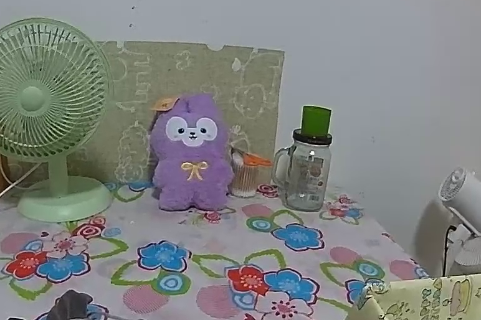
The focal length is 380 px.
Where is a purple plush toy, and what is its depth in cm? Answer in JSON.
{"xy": [191, 160], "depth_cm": 65.2}
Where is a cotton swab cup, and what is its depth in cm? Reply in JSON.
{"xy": [244, 176], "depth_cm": 72.1}
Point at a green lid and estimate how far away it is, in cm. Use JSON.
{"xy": [315, 122], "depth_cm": 63.5}
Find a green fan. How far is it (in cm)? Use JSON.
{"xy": [42, 126], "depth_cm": 50.4}
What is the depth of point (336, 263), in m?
0.526
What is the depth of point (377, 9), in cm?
67.4
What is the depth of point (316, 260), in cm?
53.4
